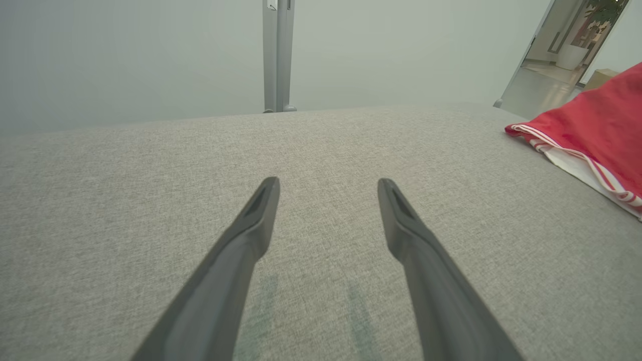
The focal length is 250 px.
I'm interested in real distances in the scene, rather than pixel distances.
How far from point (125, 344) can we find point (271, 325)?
65mm

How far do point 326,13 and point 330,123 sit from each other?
0.41 m

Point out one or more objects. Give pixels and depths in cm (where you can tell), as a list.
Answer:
- metal post [278,55]: 59.1 cm
- garment [597,131]

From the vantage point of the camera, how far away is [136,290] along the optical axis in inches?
4.82

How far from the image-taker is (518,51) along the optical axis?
949 mm

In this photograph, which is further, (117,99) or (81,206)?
(117,99)

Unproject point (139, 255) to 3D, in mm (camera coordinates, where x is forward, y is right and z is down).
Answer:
(137, -105, 48)

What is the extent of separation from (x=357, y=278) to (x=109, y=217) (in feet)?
0.54

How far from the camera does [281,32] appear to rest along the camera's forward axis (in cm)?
56.3

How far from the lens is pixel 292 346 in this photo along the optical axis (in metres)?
0.11

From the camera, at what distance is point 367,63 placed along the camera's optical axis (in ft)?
2.31

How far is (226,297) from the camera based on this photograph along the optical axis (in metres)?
0.06

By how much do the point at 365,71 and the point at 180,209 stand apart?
68.1cm

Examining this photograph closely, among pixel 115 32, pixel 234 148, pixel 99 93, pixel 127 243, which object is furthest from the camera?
pixel 99 93

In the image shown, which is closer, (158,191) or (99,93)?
(158,191)

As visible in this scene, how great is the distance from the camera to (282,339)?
4.51 inches

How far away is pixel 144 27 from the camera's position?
44.3 cm

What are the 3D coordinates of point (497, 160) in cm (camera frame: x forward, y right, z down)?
(28.8, 21.2, -1.4)
